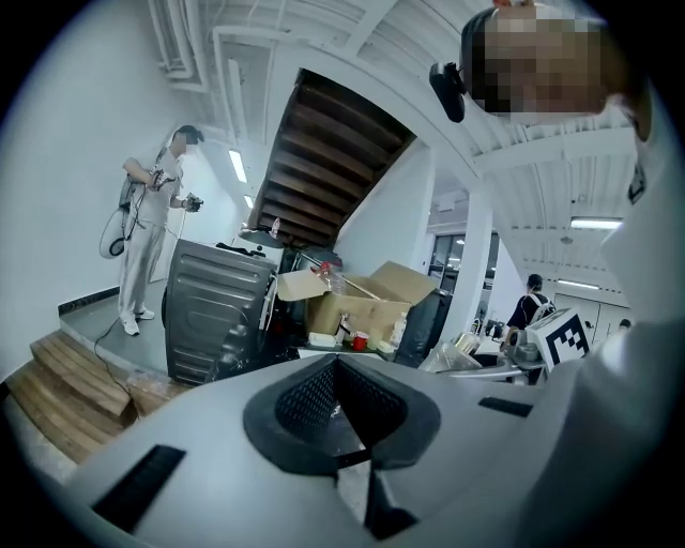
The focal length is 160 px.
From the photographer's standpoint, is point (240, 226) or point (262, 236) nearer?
point (262, 236)

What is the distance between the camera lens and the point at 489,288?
4.768m

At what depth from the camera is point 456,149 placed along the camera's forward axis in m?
1.192

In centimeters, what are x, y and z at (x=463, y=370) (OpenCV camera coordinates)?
(12.9, 10.3, 13.0)

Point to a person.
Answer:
(149, 230)

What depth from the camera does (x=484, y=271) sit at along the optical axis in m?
1.512

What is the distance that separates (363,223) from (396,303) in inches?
62.34

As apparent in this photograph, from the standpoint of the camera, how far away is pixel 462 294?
157.4 centimetres

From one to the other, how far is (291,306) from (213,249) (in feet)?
3.839

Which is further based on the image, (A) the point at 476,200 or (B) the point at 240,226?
(B) the point at 240,226

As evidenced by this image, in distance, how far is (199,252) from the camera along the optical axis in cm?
63.3

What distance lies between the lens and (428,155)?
1.338 metres

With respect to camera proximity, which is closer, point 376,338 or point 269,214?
point 376,338

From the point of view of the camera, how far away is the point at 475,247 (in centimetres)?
155.1

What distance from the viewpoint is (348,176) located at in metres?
1.894

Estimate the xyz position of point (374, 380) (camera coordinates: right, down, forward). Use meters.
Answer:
(0.015, 0.049, 0.066)

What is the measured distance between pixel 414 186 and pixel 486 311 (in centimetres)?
613.2

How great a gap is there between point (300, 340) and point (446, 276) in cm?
590.2
